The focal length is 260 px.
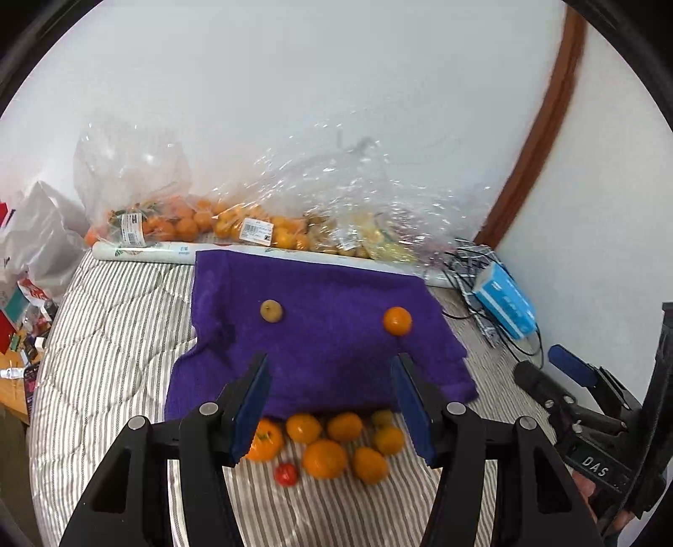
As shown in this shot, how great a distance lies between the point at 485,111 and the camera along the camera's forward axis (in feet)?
1.34

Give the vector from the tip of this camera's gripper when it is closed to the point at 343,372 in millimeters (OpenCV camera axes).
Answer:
(13, 61, 170)

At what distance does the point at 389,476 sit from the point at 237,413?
238 mm

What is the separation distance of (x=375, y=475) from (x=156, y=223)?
45.5 centimetres

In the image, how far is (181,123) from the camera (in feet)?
1.02

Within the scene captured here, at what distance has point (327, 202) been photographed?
43.9cm

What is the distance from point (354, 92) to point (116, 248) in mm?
469

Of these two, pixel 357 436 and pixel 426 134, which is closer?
pixel 357 436

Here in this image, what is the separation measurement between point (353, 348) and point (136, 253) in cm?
34.5

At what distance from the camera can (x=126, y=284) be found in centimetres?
28.5

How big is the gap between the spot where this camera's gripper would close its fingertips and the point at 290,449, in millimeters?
158

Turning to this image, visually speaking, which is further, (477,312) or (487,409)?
(477,312)

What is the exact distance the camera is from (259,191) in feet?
1.30

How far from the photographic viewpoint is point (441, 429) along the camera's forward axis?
2.67 inches

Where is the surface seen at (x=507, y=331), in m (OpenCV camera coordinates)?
(0.367, 0.083, 0.449)

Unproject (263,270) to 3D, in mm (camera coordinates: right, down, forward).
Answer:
(-95, -30, 350)

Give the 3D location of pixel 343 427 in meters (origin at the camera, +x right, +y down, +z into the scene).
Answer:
(0.010, 0.134, 0.231)

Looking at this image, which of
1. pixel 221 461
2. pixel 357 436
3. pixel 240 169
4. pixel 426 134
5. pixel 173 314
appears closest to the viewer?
pixel 221 461

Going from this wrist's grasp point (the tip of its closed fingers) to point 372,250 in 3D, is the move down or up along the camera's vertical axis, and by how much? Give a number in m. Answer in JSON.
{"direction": "up", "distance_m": 0.106}

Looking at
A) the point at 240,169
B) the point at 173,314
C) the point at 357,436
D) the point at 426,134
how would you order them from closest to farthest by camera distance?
1. the point at 357,436
2. the point at 173,314
3. the point at 240,169
4. the point at 426,134

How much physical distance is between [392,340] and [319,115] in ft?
1.29

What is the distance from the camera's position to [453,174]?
527 mm

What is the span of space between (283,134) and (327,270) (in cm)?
25.3

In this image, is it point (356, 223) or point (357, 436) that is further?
point (356, 223)

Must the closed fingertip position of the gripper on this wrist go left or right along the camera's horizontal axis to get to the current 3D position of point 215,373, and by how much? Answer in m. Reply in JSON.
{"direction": "left", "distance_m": 0.113}

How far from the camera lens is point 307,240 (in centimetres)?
43.2

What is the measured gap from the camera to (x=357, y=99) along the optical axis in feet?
1.20
